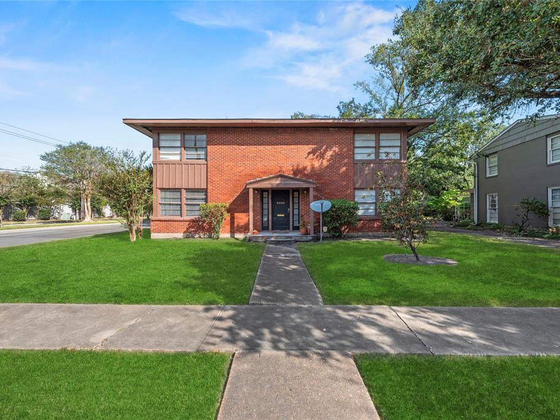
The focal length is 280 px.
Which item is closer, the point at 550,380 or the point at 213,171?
the point at 550,380

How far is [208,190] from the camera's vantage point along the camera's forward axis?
13744 mm

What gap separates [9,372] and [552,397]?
16.4 ft

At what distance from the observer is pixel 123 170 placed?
1246 centimetres

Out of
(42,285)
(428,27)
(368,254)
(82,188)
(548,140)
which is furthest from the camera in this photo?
(82,188)

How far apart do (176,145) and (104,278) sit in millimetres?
9048

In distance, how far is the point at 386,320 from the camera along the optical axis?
4042mm

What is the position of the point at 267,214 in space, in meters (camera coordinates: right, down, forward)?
(-0.63, 0.22, 14.16)

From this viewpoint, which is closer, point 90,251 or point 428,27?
point 90,251

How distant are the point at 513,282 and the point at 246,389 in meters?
6.21

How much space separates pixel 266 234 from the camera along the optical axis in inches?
519

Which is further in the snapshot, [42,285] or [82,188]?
[82,188]

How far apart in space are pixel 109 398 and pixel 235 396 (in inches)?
41.8

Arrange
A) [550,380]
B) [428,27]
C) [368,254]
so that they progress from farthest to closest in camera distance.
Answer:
1. [428,27]
2. [368,254]
3. [550,380]

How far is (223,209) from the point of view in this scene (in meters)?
13.4

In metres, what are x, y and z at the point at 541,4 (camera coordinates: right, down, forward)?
(6.00, -4.71, 6.47)

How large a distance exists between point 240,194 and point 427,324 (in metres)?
10.9

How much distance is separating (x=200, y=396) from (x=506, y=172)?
22189 mm

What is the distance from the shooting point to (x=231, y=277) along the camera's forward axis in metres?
6.38

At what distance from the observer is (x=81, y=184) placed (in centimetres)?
3867

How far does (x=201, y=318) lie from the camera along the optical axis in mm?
4115

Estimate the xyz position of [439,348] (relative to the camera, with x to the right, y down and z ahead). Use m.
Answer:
(1.81, 1.58, 3.21)

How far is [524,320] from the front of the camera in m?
4.05
